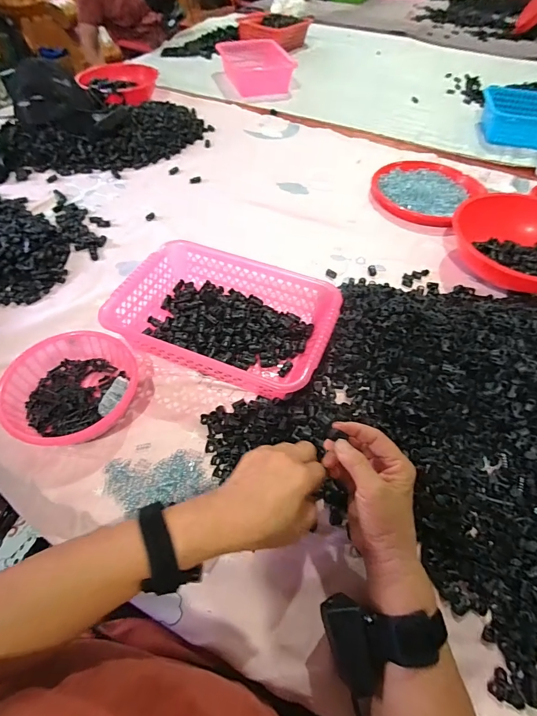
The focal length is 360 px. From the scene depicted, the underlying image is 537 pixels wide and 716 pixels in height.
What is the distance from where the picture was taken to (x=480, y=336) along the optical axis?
0.528 metres

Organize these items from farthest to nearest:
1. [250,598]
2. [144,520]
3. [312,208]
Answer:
[312,208] → [250,598] → [144,520]

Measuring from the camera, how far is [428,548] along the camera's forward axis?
38.9 centimetres

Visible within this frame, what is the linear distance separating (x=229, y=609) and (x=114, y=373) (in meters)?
0.337

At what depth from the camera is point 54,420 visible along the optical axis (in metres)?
0.452

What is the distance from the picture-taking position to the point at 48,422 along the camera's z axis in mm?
451

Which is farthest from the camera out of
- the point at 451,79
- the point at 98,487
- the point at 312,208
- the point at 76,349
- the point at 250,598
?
the point at 451,79

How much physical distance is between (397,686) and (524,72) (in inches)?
80.08

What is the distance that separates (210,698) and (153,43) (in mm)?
2205

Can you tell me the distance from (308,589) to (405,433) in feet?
0.720

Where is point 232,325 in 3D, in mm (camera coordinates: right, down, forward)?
(-57, -48, 552)

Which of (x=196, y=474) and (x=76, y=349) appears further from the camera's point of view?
(x=76, y=349)

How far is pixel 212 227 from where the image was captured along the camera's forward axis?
2.547 feet

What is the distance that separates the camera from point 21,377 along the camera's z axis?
463 millimetres

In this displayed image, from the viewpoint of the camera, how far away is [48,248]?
65.0cm

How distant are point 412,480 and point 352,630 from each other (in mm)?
141

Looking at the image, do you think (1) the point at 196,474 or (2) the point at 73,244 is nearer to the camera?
(1) the point at 196,474

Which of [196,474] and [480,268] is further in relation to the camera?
[480,268]

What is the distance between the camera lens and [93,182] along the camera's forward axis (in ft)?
2.761

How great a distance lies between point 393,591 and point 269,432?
21.5cm

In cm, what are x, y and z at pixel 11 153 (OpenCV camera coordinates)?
(-62.5, -49.4, 85.4)

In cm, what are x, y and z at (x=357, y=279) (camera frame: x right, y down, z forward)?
(16.3, -14.3, 67.3)

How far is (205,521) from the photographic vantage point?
11.16 inches
